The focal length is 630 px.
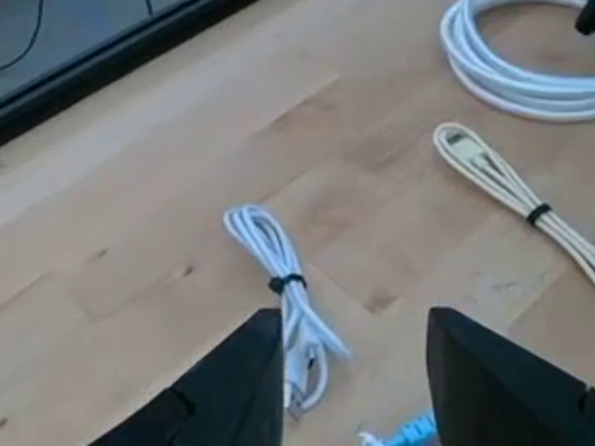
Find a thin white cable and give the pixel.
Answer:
(289, 301)

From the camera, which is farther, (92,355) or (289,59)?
(289,59)

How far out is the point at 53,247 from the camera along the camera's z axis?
0.345 metres

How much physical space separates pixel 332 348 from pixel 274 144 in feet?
0.498

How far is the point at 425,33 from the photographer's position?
17.04 inches

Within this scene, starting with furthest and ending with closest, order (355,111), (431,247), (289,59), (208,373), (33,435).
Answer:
1. (289,59)
2. (355,111)
3. (431,247)
4. (33,435)
5. (208,373)

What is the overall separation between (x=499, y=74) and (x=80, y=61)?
10.79 inches

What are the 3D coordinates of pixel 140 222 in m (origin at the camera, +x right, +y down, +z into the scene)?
(-0.088, -0.001, 0.350)

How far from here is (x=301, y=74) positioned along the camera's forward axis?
0.418 metres

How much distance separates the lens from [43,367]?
300 millimetres

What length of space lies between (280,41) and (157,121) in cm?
10.7

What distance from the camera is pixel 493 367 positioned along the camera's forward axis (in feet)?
0.266

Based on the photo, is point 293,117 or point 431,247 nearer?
point 431,247

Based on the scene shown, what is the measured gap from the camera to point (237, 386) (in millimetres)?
75

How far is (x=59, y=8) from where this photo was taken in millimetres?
2159

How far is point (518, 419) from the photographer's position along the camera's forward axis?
0.072 metres

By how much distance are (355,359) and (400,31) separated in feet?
0.822

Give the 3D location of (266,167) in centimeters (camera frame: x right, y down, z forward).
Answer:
(-1.8, -3.2, 36.7)
